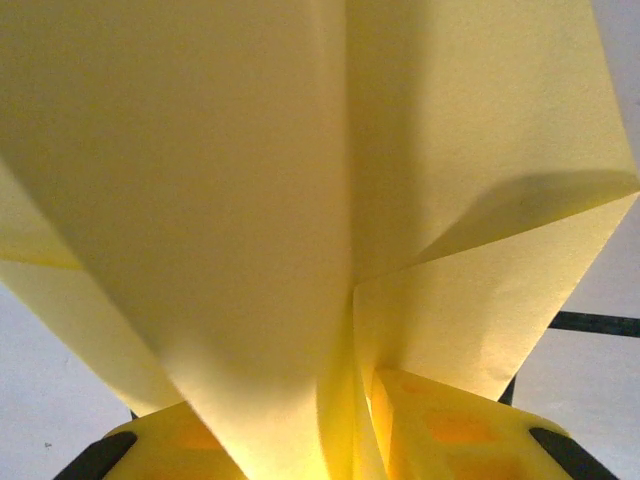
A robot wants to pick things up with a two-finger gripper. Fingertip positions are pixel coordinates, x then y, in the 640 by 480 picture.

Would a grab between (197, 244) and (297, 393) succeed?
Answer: Yes

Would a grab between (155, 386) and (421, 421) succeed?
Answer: No

